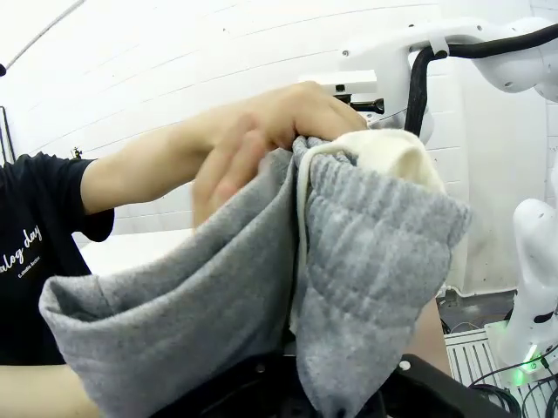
Determine whether the point at x=154, y=43 is positioned farther from the camera than the point at x=53, y=131.
A: Yes
B: No
B

Measure the point at x=53, y=131 to the point at x=534, y=295, straight line.
A: 1.81 metres
B: 1.12 metres
C: 2.92 metres
C

Could you figure out which of the point at x=203, y=100 and the point at x=17, y=111 is farther away?
A: the point at x=17, y=111
B: the point at x=203, y=100
A

Check if the point at x=76, y=77 is closer to camera than the point at x=503, y=112.
A: No
B: Yes
A

Checking: how far is the point at x=154, y=43 from the point at x=203, y=100?
A: 0.51 metres
B: 1.47 metres
C: 0.87 metres
A

Looking at this photo, what's the depth of the point at x=534, y=295?
A: 0.79 metres
B: 0.49 metres
C: 2.01 metres
D: 1.26 metres
B

